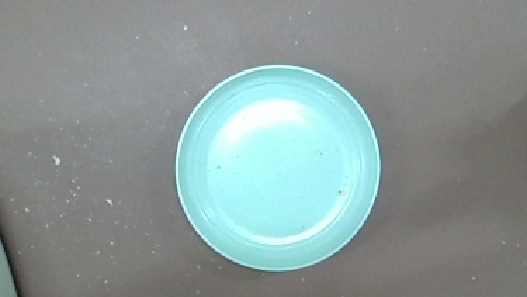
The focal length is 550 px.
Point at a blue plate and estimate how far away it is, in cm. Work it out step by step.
Position in the image: (278, 159)
Edges: (205, 240), (349, 96)
Size in pixels = sqrt((349 - 205)**2 + (240 - 96)**2) = 204 px
Actual size ~ 19.7 cm
Depth = focal length * actual size / size in pixels = 550 * 19.7 / 204 = 53.1 cm
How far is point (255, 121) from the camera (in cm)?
53.7
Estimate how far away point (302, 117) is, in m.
0.538
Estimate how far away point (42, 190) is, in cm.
54.1
